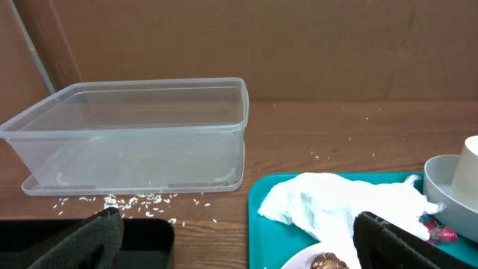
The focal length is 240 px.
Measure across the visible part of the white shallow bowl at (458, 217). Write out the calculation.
Physical size ≈ 9.7 cm
Edges: (436, 157), (461, 234)
Size in the image = √((461 − 436)² + (234 − 157)²) = 81 px
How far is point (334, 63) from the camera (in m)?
0.559
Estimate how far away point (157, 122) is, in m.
0.473
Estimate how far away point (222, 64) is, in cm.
57.6
